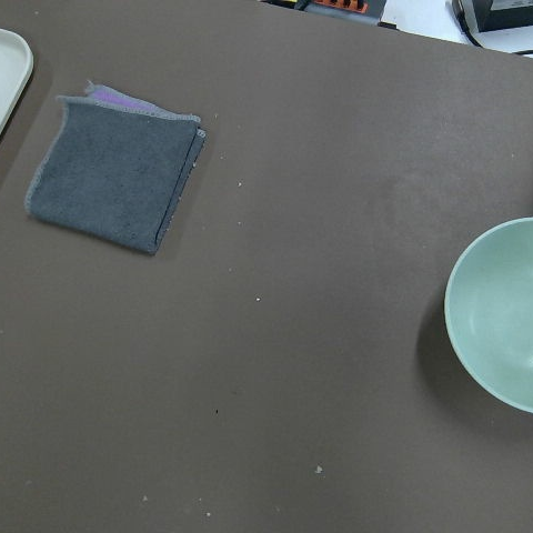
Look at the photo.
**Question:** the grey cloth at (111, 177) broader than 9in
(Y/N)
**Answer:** N

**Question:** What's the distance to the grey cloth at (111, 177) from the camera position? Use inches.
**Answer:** around 17.4in

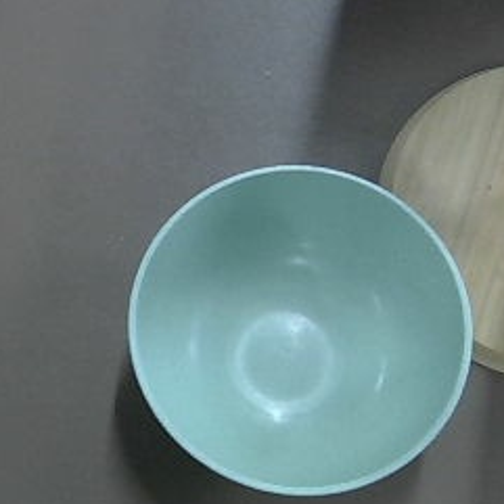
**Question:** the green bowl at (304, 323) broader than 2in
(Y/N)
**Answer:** Y

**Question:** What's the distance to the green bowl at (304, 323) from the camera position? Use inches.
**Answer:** around 16.9in

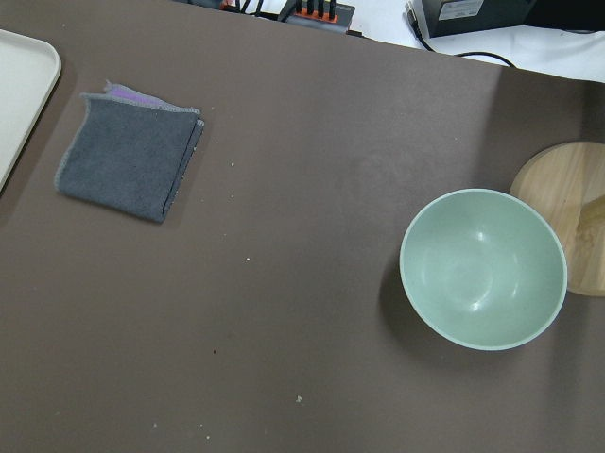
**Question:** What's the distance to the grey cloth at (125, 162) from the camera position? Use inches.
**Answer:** around 17.9in

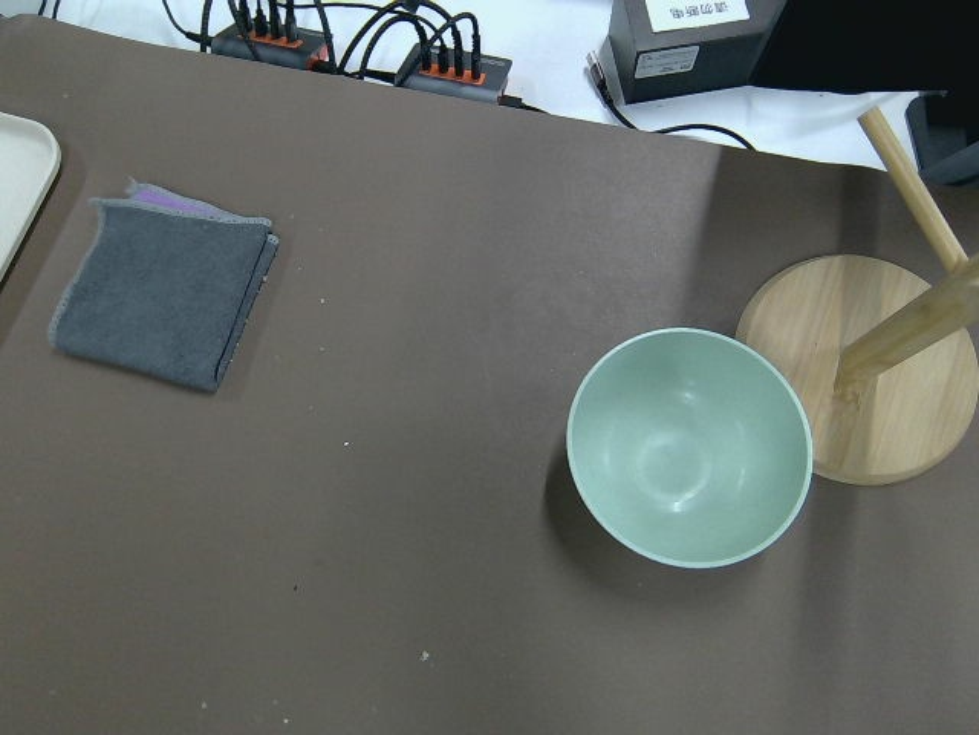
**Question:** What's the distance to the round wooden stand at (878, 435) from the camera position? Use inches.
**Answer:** around 17.2in

